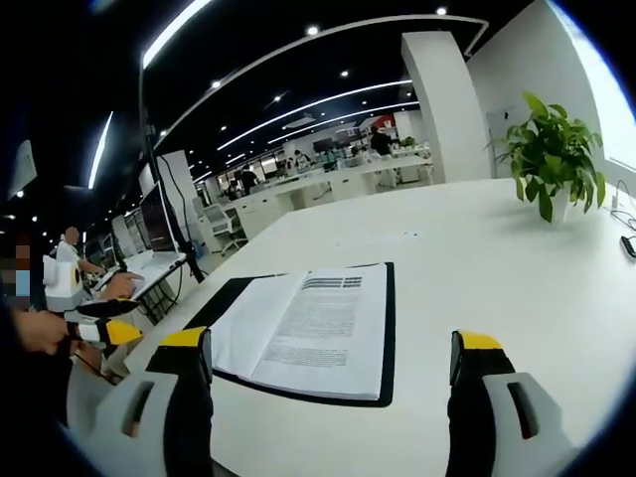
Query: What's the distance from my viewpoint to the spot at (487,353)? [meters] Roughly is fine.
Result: 0.06 meters.
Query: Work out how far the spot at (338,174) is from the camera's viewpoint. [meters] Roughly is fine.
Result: 2.73 meters.
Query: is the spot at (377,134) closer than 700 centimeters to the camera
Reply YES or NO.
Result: YES.
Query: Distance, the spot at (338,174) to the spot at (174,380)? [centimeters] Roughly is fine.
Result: 278 centimeters.
